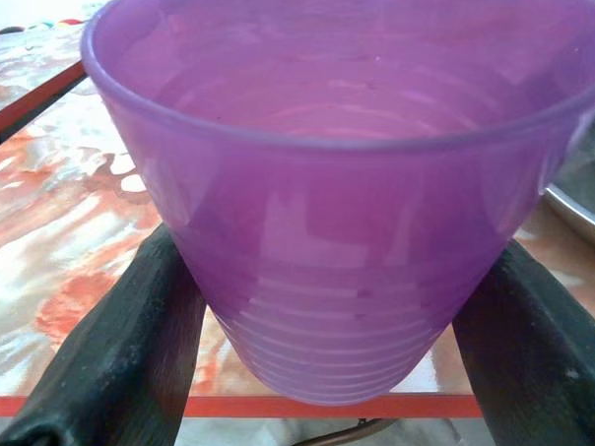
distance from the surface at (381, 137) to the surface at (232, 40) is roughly 3.8 cm
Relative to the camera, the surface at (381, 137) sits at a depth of 8.9 cm.
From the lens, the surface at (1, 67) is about 65.0 cm away.
